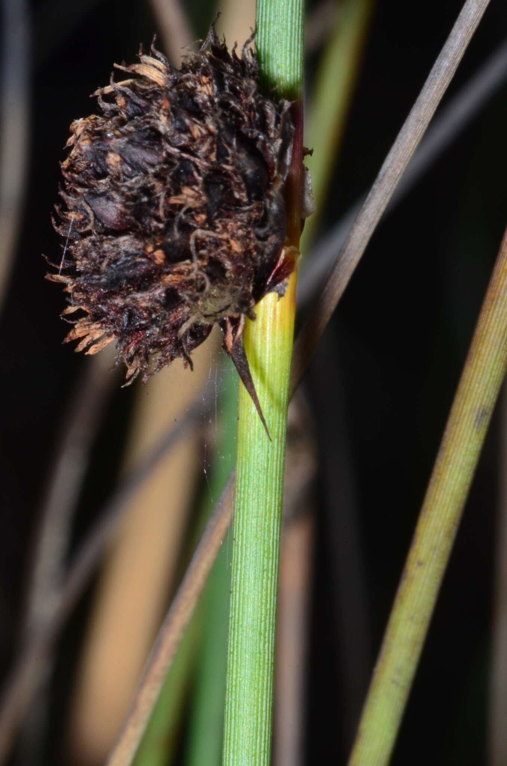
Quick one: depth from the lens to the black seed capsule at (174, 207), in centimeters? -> Looks like 3.7cm.
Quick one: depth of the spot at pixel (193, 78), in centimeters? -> Looks like 3.8cm.
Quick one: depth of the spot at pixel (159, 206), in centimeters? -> Looks like 3.7cm.
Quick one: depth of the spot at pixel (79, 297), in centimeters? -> Looks like 3.9cm.
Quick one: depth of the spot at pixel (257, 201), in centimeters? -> Looks like 3.7cm.
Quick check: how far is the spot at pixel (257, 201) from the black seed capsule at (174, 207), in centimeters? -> 0.3cm or so.
